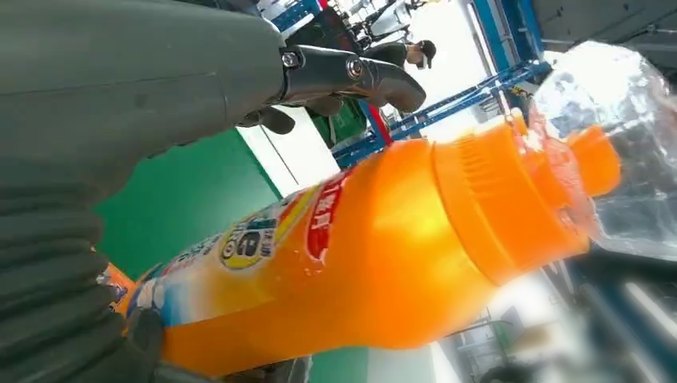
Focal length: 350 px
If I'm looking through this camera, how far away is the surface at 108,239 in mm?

406 millimeters

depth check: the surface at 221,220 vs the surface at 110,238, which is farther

the surface at 221,220

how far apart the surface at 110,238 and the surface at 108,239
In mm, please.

2 millimeters

